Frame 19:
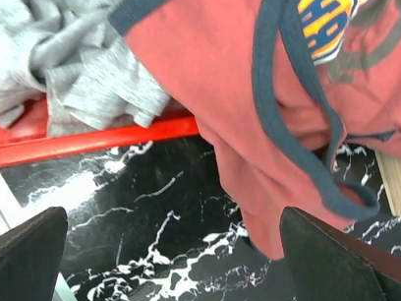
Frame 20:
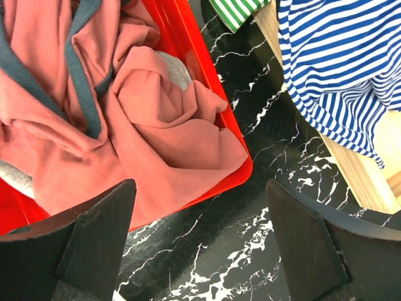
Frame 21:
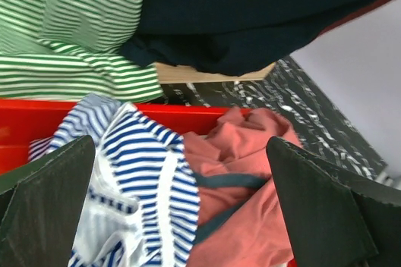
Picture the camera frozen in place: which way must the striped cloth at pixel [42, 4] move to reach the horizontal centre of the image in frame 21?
right
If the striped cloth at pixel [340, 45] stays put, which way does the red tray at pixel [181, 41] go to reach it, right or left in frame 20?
right
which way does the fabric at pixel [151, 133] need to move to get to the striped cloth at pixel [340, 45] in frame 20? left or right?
right
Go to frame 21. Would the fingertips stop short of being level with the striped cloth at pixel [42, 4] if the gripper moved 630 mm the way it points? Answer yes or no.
no
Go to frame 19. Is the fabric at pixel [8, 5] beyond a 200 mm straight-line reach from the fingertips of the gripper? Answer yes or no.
yes
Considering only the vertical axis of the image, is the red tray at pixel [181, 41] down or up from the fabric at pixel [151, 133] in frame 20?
up
